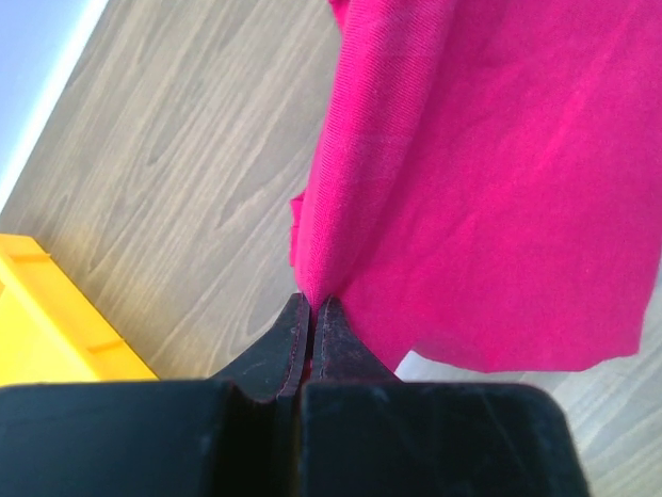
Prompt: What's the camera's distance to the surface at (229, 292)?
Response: I'd say 0.333 m.

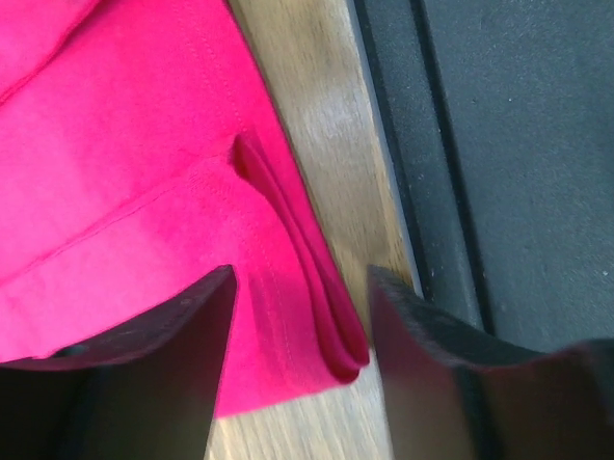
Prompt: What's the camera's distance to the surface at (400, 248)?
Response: I'd say 0.147 m.

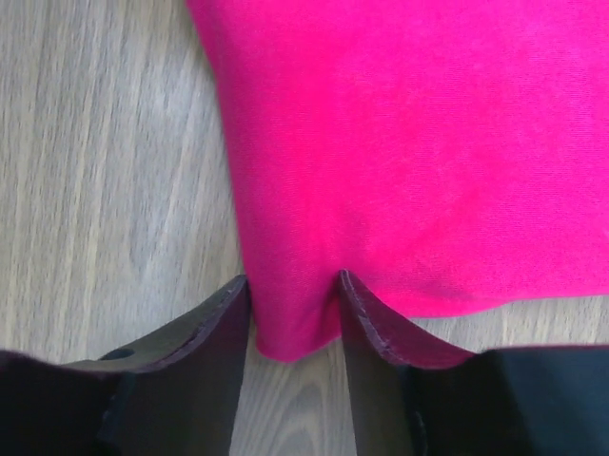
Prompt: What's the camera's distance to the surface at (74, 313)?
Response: I'd say 0.149 m.

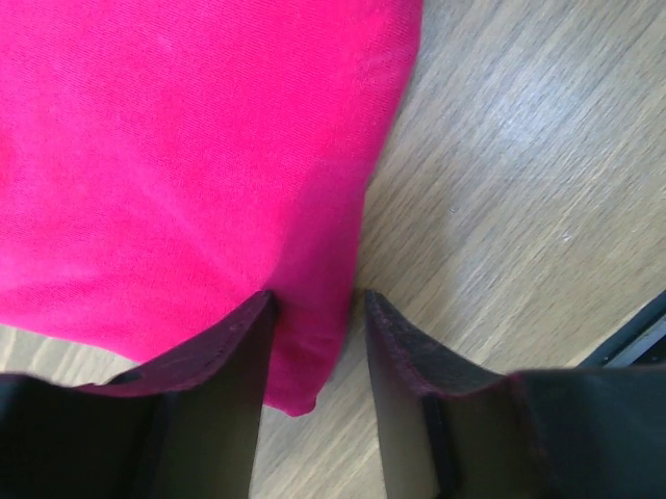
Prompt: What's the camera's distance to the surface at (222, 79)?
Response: I'd say 0.127 m.

